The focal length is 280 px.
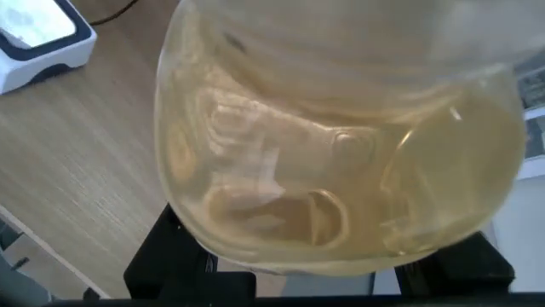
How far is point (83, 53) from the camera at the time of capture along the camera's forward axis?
0.337 metres

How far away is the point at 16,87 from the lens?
0.293m

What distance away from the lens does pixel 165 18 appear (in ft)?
1.520

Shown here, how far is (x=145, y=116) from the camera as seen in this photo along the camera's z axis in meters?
0.388

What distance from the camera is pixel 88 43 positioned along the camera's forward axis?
0.332 meters

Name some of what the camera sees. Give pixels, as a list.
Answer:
- white scanner (38,38)
